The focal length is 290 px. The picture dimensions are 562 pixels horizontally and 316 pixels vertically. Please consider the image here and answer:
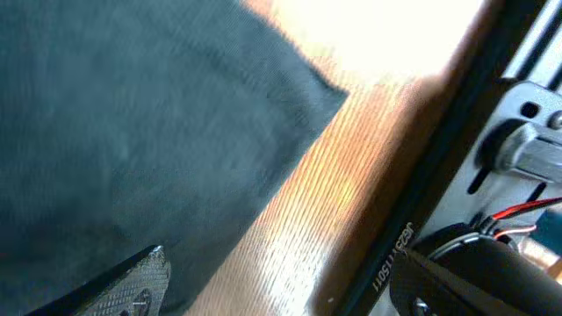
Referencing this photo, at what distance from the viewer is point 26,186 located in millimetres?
119

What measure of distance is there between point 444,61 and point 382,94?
3.4 cm

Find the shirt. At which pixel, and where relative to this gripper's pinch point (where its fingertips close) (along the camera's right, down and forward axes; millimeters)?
(132, 114), offset (-60, -52, 22)

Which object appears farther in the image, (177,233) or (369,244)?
(369,244)

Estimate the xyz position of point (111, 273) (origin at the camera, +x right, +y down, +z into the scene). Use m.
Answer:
(-0.042, 0.029, 0.071)

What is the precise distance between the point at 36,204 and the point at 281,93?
0.118m

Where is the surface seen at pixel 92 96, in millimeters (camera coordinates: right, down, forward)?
(-73, -23, 110)

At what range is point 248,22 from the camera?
0.365 feet

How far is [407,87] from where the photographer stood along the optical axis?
0.138m

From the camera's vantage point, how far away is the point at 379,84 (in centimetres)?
13.4

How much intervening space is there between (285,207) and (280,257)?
3.5 cm

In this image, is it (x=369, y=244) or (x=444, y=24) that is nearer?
(x=444, y=24)

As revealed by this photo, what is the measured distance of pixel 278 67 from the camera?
0.121 meters

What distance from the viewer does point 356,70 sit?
12.9 cm

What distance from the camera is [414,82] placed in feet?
0.449

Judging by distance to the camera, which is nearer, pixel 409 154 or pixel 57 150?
pixel 57 150

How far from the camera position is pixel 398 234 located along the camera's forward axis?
0.158 m
